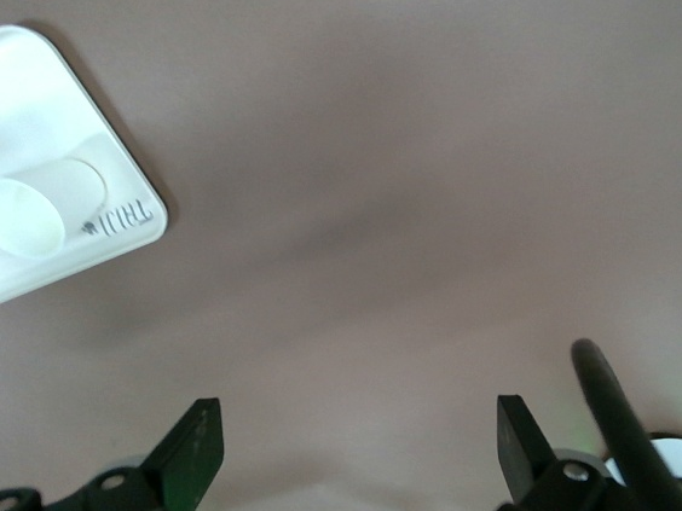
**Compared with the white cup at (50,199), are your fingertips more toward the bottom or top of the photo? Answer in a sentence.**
The fingertips are closer to the bottom edge than the white cup at (50,199).

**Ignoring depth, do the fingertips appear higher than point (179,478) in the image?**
Yes.

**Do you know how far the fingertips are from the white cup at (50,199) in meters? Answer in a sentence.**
The white cup at (50,199) is located 0.366 metres from the end effector's fingertips.

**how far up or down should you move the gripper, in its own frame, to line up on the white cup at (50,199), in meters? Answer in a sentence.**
For the arm to point straight at the white cup at (50,199), its up/down shift in the gripper's frame is 0.061 metres up.

